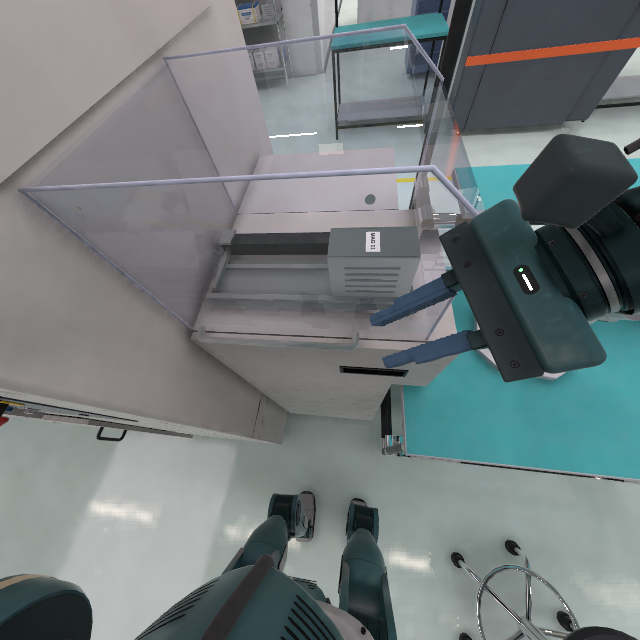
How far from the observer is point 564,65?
2.139 m

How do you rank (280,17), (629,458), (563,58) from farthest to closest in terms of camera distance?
1. (280,17)
2. (563,58)
3. (629,458)

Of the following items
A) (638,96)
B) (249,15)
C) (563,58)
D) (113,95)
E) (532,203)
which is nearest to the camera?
(532,203)

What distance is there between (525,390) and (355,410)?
0.654m

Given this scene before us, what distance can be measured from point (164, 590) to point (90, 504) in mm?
630

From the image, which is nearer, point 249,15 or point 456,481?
point 456,481

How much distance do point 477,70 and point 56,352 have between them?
3.448m

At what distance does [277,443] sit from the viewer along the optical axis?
127.5 cm

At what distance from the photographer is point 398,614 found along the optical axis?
1.038 meters

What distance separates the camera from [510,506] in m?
1.165

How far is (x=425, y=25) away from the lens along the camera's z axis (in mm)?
2271

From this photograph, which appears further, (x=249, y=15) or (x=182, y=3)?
(x=249, y=15)

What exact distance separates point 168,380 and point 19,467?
1.976 m

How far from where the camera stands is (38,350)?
301 millimetres

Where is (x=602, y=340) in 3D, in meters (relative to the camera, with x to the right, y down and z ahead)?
(0.840, 0.061, 0.735)

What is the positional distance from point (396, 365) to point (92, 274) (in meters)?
0.435

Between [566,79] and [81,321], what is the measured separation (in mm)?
3817

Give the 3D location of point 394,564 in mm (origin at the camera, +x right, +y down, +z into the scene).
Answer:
(336, 1101, 1113)

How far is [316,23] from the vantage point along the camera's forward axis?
11.696 ft

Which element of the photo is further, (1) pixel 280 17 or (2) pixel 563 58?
(1) pixel 280 17

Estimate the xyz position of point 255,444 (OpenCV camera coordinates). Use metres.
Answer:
(-0.371, 0.716, 1.422)

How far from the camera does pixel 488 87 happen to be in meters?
2.310

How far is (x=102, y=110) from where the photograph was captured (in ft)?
1.195
